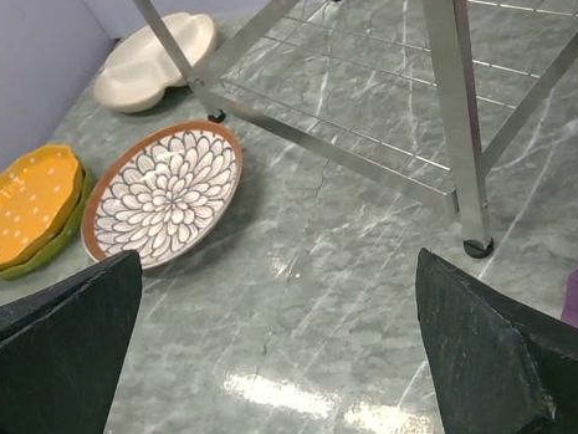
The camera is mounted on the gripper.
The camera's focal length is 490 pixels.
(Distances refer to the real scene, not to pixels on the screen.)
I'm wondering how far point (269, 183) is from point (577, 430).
Estimated: 486 millimeters.
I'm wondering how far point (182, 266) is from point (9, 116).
Estimated: 473 millimeters.
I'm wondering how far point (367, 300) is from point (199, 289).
Estimated: 174 millimeters.
